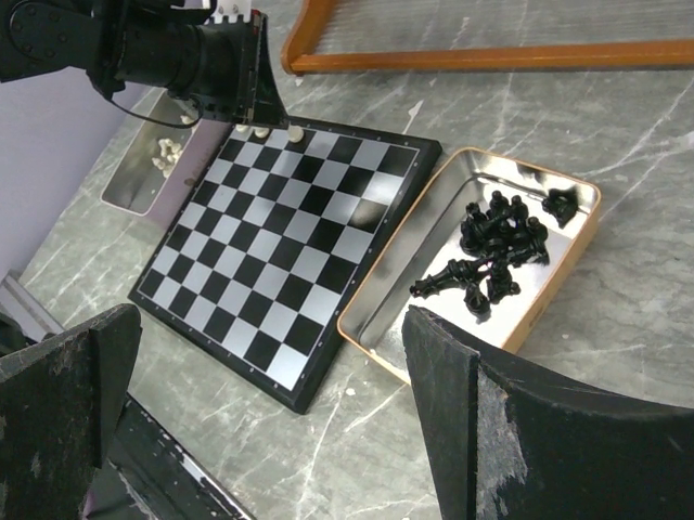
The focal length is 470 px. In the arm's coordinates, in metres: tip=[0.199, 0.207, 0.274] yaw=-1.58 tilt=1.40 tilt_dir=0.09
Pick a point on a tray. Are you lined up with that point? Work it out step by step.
Tray: pixel (476, 172)
Going straight down, the gripper lands at: (450, 432)
Gap right in the image: about 0.060 m
Gap up in the image: about 0.215 m
Image right, in the arm's axes = (cos(yaw), sin(yaw)) = (cos(-1.58), sin(-1.58)) = (-0.009, -1.000)
Image up, in the arm's axes = (-sin(yaw), cos(yaw)) = (1.000, -0.009)
Move = gap right * image right + gap up * image up = 0.060 * (-0.009, -1.000) + 0.215 * (1.000, -0.009) = (0.214, -0.062) m
New position = tip + move = (0.199, 0.207) + (0.214, -0.062) = (0.413, 0.145) m
Length of the move = sqrt(0.214^2 + (-0.062)^2) = 0.223 m
Lined up (within 0.02 m)? 0.223 >= 0.02, so no
